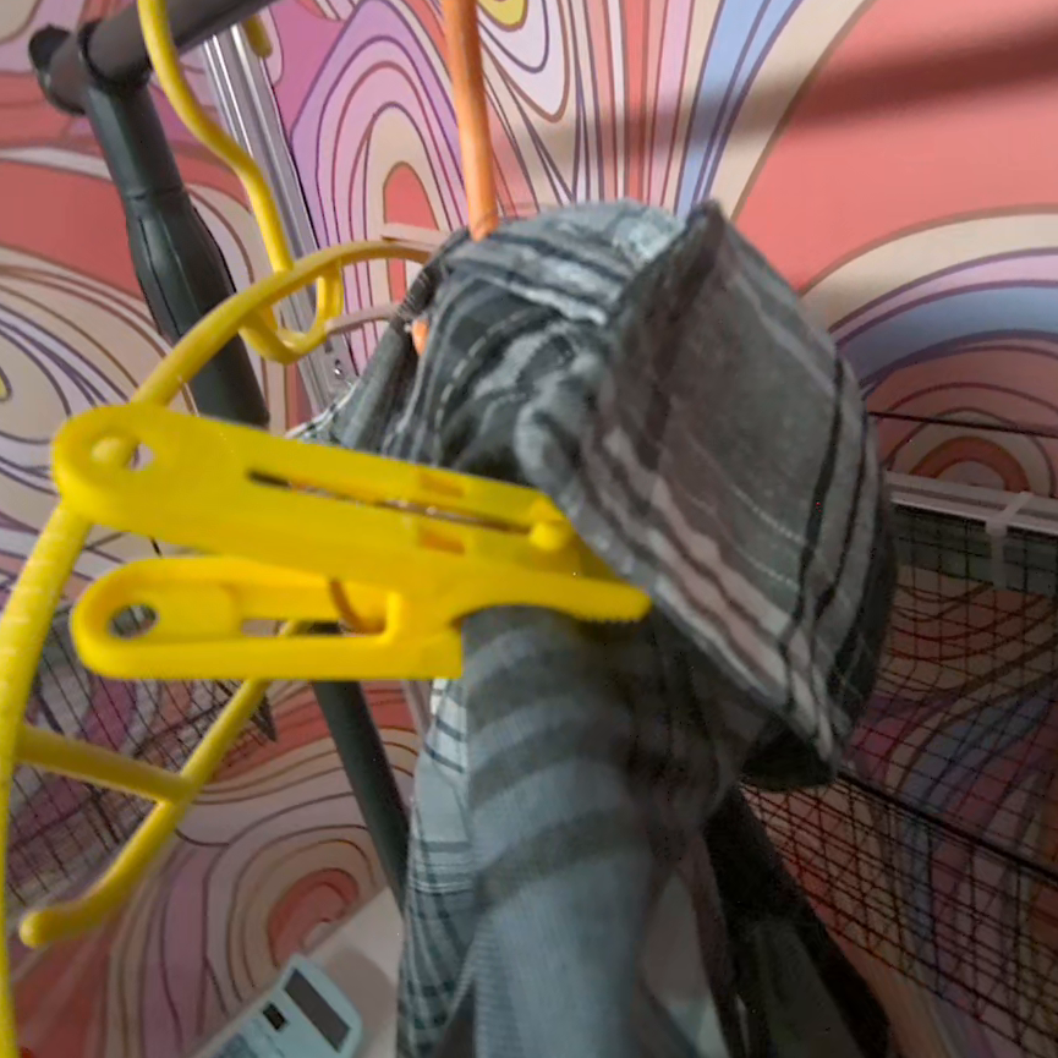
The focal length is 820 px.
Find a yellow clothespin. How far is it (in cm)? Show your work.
Location: (341, 538)
Opposite edges: (350, 679), (352, 452)
Apparent span = sqrt((352 - 350)^2 + (679 - 452)^2) = 227 px
True span: about 2.1 cm
Distance from the camera = focal length * true span / apparent span = 820 * 2.1 / 227 = 7.6 cm
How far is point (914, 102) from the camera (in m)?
0.364
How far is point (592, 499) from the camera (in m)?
0.077
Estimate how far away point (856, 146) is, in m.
0.390
